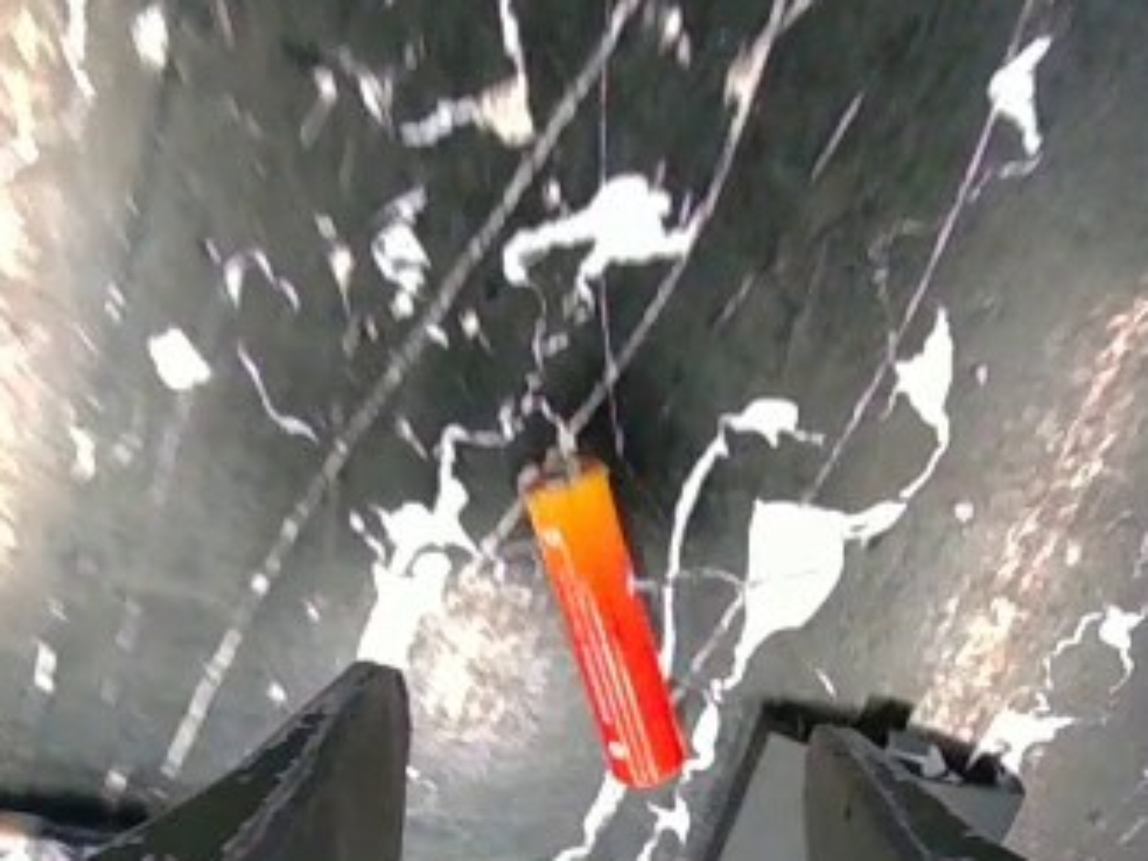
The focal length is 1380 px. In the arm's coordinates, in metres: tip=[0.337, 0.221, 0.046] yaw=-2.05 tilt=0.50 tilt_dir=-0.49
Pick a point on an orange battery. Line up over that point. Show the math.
Orange battery: pixel (568, 495)
Spot straight below the gripper: (599, 671)
Offset right in the image ≈ -0.003 m
Offset up in the image ≈ 0.023 m
Image right, in the arm's axes = (cos(yaw), sin(yaw)) = (cos(-2.05), sin(-2.05)) = (-0.461, -0.887)
Image up, in the arm's axes = (-sin(yaw), cos(yaw)) = (0.887, -0.461)
Move = offset right × image right + offset up × image up = -0.003 × (-0.461, -0.887) + 0.023 × (0.887, -0.461) = (0.022, -0.008) m
New position = tip + move = (0.337, 0.221) + (0.022, -0.008) = (0.359, 0.213) m
Distance to move = √(0.022² + (-0.008)²) = 0.023 m
Lined up before moving (within 0.02 m)? 0.023 ≥ 0.02, so no
